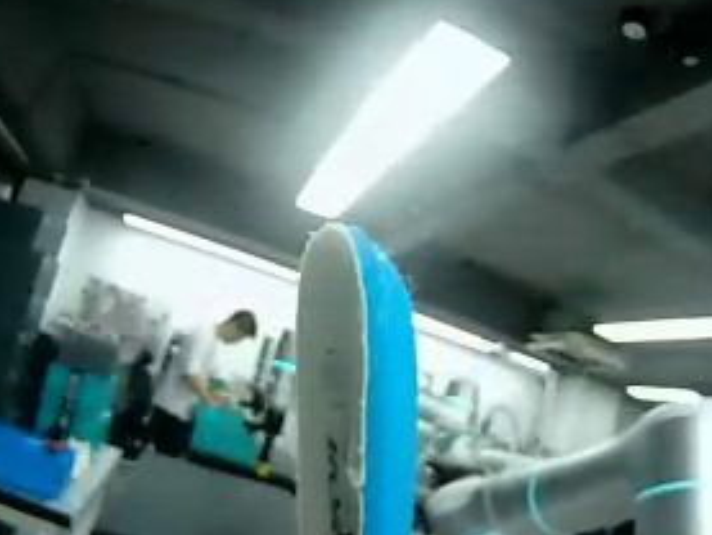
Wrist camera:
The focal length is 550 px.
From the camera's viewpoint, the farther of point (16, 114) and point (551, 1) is point (16, 114).
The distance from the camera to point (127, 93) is 12 feet.
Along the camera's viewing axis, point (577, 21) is 7 feet out.
